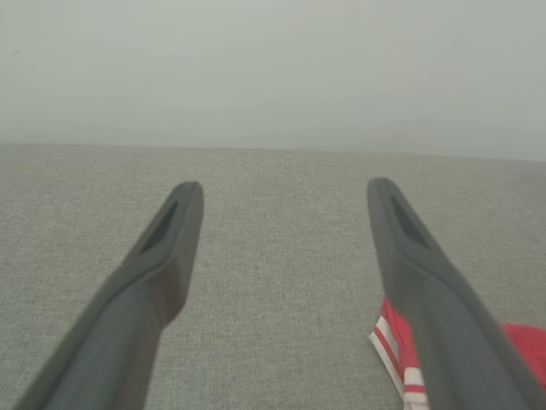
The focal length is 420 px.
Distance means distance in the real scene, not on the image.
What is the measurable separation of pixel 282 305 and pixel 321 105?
1.398ft

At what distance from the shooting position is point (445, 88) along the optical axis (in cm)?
63.4

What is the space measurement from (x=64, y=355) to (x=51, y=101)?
653mm

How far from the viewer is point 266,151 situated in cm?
47.8

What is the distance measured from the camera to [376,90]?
629mm

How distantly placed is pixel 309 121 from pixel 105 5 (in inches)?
13.02

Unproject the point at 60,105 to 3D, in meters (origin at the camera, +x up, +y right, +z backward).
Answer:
(0.148, -0.316, -0.625)

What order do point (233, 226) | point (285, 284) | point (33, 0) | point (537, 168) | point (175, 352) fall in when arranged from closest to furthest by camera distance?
point (175, 352) → point (285, 284) → point (233, 226) → point (537, 168) → point (33, 0)

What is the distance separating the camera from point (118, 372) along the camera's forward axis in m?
0.066

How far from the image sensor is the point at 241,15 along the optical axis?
1.831 ft

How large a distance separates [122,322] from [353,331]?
219 mm

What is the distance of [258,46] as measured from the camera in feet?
1.914

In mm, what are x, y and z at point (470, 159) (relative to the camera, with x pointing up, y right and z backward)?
(55, 239, -484)

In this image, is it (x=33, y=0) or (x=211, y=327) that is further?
(x=33, y=0)

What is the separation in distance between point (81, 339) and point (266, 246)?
0.852ft

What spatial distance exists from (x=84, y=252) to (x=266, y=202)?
15.0cm

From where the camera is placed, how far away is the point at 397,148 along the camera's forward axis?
68.8 centimetres

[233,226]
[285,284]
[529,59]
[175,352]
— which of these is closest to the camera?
[175,352]

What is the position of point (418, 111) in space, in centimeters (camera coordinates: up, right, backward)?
(15.2, 23.7, -65.3)

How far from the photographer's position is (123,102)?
0.624m

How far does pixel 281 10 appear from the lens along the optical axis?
1.822ft

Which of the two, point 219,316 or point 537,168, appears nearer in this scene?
point 219,316

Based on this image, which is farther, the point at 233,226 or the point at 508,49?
the point at 508,49
